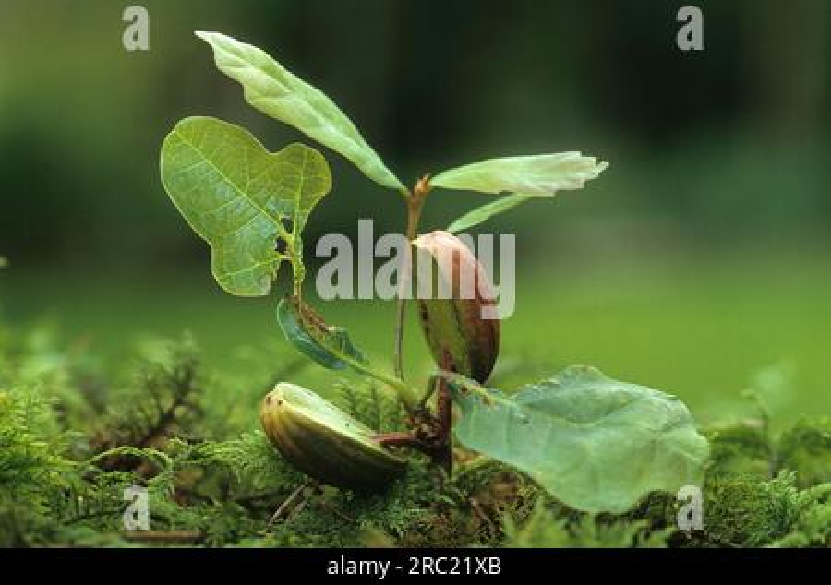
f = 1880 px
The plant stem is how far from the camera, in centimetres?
33
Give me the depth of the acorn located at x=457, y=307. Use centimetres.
33
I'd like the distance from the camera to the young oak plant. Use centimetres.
33
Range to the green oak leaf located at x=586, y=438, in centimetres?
31
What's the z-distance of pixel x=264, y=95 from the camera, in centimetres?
33
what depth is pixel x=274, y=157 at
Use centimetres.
34
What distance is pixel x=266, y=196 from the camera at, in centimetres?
34
